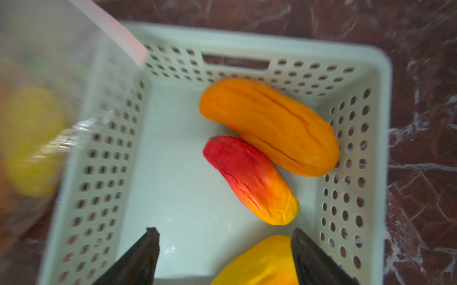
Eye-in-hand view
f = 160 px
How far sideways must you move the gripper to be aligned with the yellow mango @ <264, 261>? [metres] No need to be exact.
right by 0.04 m
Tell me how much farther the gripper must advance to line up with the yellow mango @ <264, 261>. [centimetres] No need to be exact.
3 cm
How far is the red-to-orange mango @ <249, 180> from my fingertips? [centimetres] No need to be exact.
7 cm
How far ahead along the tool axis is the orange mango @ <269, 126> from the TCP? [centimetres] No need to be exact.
8 cm
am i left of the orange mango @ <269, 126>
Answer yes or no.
yes
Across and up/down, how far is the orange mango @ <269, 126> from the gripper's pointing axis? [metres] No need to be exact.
right by 0.04 m; up by 0.03 m
